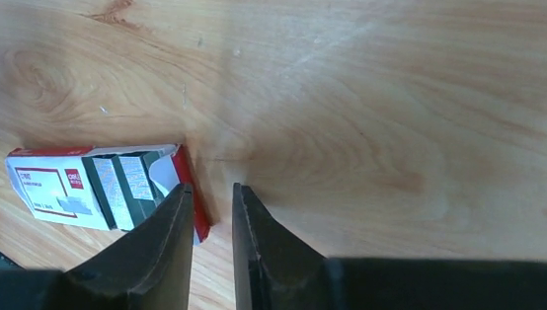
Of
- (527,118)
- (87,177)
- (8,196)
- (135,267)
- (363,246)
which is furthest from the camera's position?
(8,196)

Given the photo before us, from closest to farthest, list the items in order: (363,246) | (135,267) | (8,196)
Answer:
(135,267)
(363,246)
(8,196)

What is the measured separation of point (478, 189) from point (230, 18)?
0.263 ft

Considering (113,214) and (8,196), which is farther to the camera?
(8,196)

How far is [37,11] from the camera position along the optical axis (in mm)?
161

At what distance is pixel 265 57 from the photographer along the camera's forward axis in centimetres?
12.4

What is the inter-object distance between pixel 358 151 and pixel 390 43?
0.03 m

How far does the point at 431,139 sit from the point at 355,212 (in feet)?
0.11

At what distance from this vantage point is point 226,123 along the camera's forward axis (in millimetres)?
142

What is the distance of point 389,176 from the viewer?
0.12 meters

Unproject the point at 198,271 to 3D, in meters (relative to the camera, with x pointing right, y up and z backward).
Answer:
(-0.033, -0.051, -0.186)

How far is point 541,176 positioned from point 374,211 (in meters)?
0.04

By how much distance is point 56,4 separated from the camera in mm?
154

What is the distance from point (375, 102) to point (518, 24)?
3.5 cm

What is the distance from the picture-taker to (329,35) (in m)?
0.11

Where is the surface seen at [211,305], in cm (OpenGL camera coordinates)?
(-2.9, -6.9, -19.3)

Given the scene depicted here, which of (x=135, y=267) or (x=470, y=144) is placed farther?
(x=470, y=144)

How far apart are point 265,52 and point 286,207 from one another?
0.173 feet

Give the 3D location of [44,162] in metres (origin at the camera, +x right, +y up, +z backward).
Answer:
(-0.108, -0.004, -0.187)

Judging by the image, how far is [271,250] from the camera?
8.6cm

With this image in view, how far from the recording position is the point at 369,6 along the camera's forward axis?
0.10m

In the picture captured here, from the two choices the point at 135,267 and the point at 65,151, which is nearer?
the point at 135,267

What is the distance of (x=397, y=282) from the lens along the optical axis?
0.04 meters
